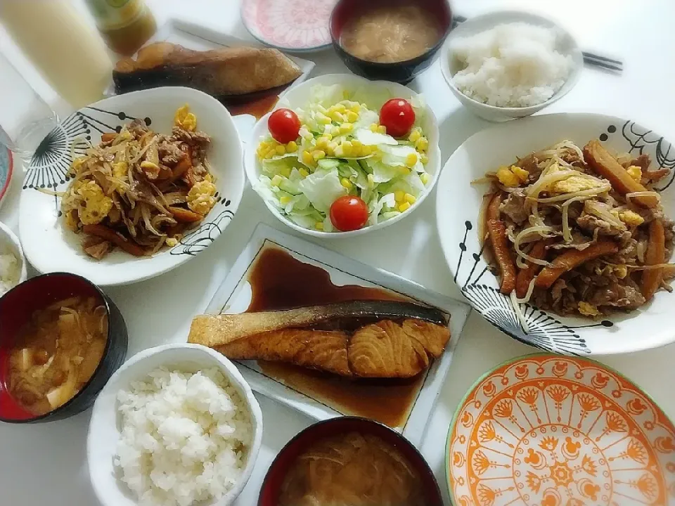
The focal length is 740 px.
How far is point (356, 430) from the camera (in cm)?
50.6
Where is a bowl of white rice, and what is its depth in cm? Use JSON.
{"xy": [510, 65], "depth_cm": 62.1}
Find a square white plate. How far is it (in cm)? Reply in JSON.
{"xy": [339, 276], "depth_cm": 60.2}
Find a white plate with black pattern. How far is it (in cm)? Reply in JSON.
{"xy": [86, 133], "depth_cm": 67.3}
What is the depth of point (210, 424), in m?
0.515
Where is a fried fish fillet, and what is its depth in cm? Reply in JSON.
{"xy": [330, 341], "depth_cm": 55.9}
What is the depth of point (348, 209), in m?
0.592
